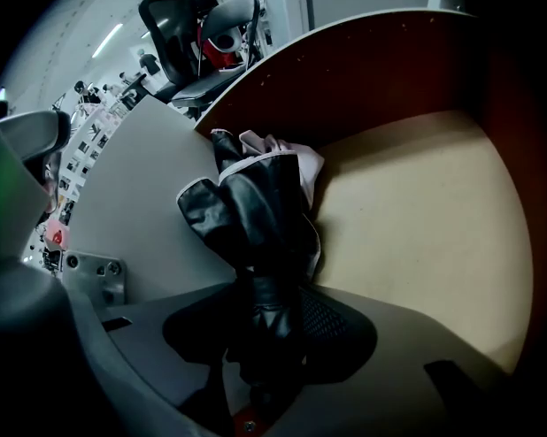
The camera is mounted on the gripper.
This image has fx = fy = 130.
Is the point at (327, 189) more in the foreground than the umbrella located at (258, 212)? No.
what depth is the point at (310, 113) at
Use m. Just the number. 0.092
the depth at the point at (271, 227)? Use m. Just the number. 0.084
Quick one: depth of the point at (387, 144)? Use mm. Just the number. 87
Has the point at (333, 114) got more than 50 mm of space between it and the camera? Yes.
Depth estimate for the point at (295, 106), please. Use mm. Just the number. 86
